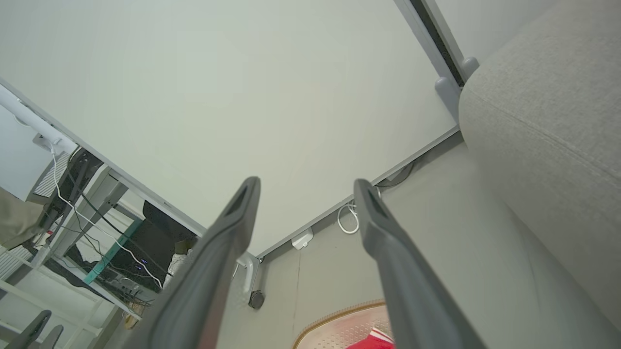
**Find the real distance, not the image one, between the seat @ x=548, y=121 and the basket @ x=334, y=315.**
Approximately 46.4 centimeters.

**How much farther away does the basket @ x=334, y=315 sit than the seat @ x=548, y=121?**
Around 24.3 centimeters, I think.

**Please tell me the depth of the point at x=449, y=57 as seen from the camera.**
62.6 centimeters from the camera.

**how about the point at x=232, y=16, is it farther than 40 centimeters from the camera
Reply YES or NO.**
YES

**Checking: how far is the point at x=531, y=20 from my camera right now?**
It's 56.1 centimeters away.

